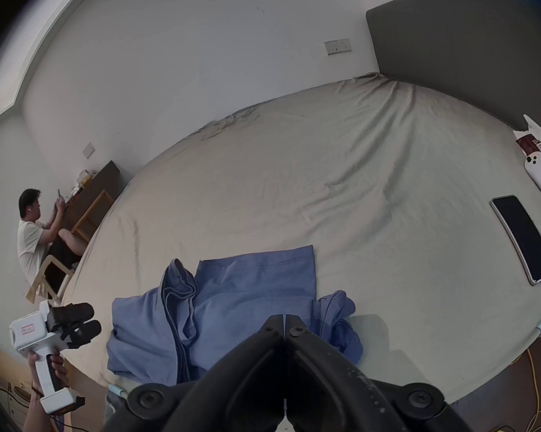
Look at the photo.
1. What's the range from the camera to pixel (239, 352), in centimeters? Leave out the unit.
6.2
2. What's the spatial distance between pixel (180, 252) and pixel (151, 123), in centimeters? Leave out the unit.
139.8
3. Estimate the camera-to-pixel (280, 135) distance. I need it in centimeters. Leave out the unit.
61.1
